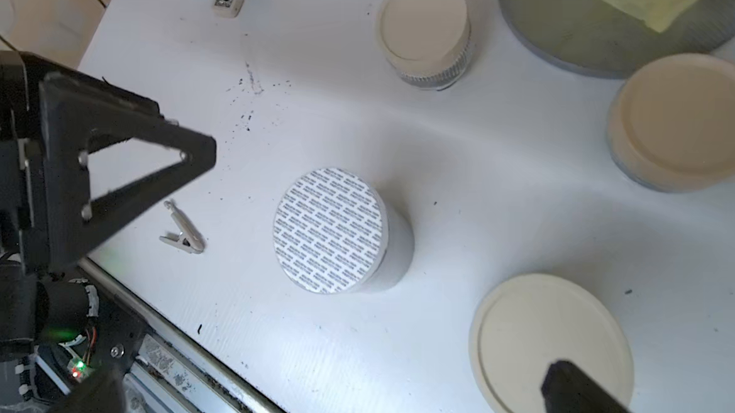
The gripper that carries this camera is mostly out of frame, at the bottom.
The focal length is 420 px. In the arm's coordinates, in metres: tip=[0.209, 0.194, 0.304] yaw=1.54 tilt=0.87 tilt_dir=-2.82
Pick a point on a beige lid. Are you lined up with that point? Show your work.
Beige lid: at (423, 32)
Going straight down, the gripper lands at: (466, 331)
Error right in the image ≈ -0.007 m
Error up in the image ≈ 0.224 m
Image right, in the arm's axes = (cos(yaw), sin(yaw)) = (cos(1.54), sin(1.54)) = (0.031, 1.000)
Image up, in the arm's axes = (-sin(yaw), cos(yaw)) = (-1.000, 0.031)
Move = error right · image right + error up · image up = -0.007 · (0.031, 1.000) + 0.224 · (-1.000, 0.031) = (-0.224, 0.000) m
Target = tip + move = (0.209, 0.194) + (-0.224, 0.000) = (-0.015, 0.194) m
Distance to move = √((-0.224)² + 0.000²) = 0.224 m
Lined up (within 0.02 m)? 0.224 ≥ 0.02, so no
